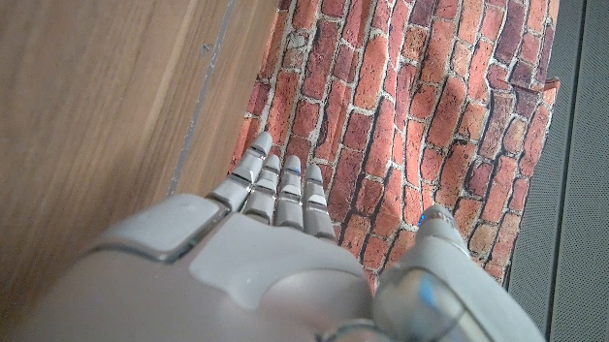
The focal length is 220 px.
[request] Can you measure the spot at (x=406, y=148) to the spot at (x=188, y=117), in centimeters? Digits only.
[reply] 55.6
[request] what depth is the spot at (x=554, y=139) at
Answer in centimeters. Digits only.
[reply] 116.8
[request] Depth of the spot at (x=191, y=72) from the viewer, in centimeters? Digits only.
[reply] 23.7
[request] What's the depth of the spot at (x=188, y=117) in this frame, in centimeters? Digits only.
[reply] 25.8
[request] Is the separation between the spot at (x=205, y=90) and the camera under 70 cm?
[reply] yes
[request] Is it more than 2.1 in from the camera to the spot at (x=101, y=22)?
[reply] yes
